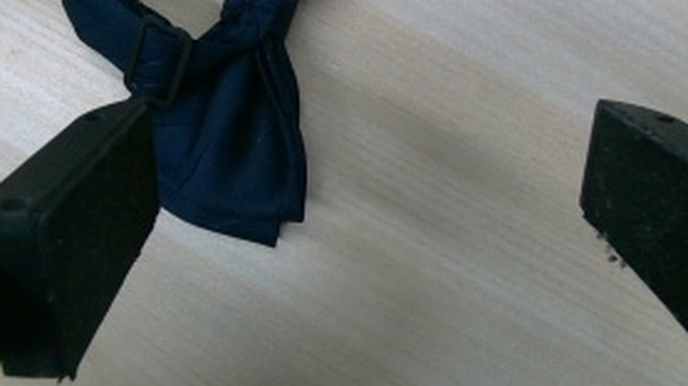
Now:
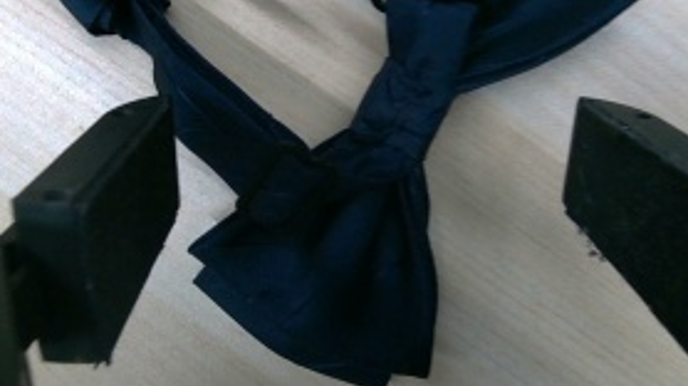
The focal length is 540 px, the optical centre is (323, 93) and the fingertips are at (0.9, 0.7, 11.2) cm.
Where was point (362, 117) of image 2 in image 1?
[226, 6]
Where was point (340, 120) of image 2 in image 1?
[216, 16]
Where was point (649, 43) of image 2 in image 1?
out of view
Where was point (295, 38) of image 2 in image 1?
out of view
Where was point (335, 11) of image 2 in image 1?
out of view
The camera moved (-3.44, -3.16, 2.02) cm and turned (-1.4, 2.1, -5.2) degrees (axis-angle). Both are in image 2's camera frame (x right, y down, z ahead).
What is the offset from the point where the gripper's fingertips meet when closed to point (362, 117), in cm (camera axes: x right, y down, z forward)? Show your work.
In image 1: (226, 6)
Lens distortion: small
Without the rotation = (226, 6) rotated by (1.4, -2.1, 5.2) degrees = (214, -18)
Parallax in x = 214 - 362 = -148 px
Pixels from centre = 214 - 323 = -109 px
Depth = (focal length * move right - pixels from centre * move ahead) / parallax = (540 * (-3.44) - (-109) * 2.02) / (-148) = (-1857.6 - (-220.18)) / (-148) = -1637.42 / (-148) = 11.1 cm
Right of the camera = (x - centre x) * depth / focal length = (362 - 323) * 11.1 / 540 = 0.8 cm
Down from the camera = (y - centre y) * depth / focal length = (117 - 93) * 11.1 / 540 = 0.5 cm
Offset = (right, down, depth) - fingertips = (0.8, 0.5, 11.1) - (0.9, 0.7, 11.2) = (-0.1, -0.2, -0.1) cm
Between the fingers? yes
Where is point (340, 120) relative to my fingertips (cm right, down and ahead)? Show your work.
In image 1: (216, 16)
Lens distortion: small
Without the rotation = (216, 16) rotated by (1.4, -2.1, 5.2) degrees = (203, -9)
Parallax in x = 203 - 340 = -137 px
Pixels from centre = 203 - 323 = -120 px
Depth = (focal length * move right - pixels from centre * move ahead) / parallax = (540 * (-3.44) - (-120) * 2.02) / (-137) = (-1857.6 - (-242.4)) / (-137) = -1615.2 / (-137) = 11.8 cm
Right of the camera = (x - centre x) * depth / focal length = (340 - 323) * 11.8 / 540 = 0.4 cm
Down from the camera = (y - centre y) * depth / focal length = (120 - 93) * 11.8 / 540 = 0.6 cm
Offset = (right, down, depth) - fingertips = (0.4, 0.6, 11.8) - (0.9, 0.7, 11.2) = (-0.5, -0.1, 0.6) cm
Between the fingers? maybe
